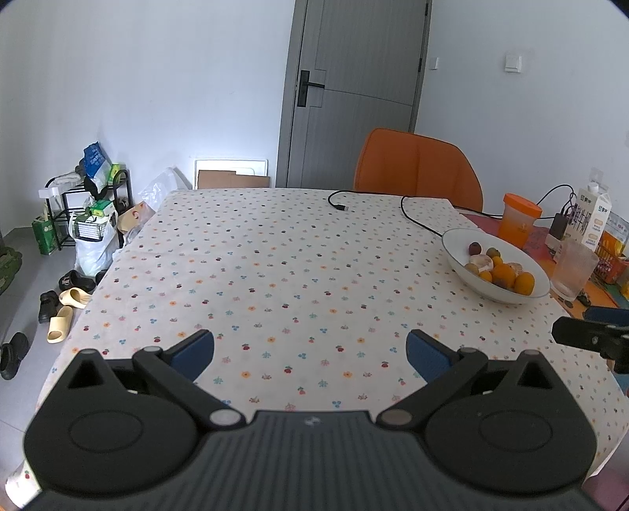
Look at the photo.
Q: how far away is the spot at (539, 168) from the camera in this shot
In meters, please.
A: about 0.850 m
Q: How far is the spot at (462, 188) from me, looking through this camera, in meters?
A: about 0.887 m
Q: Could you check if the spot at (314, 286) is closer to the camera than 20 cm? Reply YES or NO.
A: NO
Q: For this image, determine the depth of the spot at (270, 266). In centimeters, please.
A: about 38.5 cm
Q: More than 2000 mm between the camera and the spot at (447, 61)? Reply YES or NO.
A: NO
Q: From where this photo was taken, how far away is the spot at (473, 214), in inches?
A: about 28.4 in
